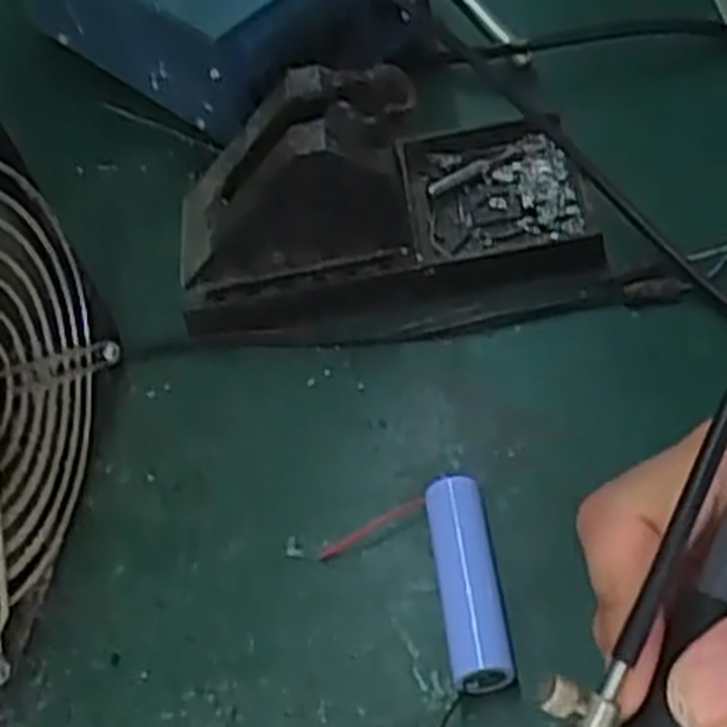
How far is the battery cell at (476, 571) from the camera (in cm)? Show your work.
Opposite edges: (448, 475), (486, 694)
Physical size ≈ 6.6 cm
Size in the image = sqrt((486 - 448)^2 + (694 - 475)^2) = 222 px
Focal length ≈ 1110 px
Depth = focal length * physical size / size in the image = 1110 * 6.6 / 222 = 33.0 cm
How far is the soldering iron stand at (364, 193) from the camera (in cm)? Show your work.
Opposite edges: (179, 259), (602, 232)
Physical size ≈ 14.9 cm
Size in the image = sqrt((602 - 179)^2 + (259 - 232)^2) = 424 px
Depth = focal length * physical size / size in the image = 1110 * 14.9 / 424 = 39.0 cm
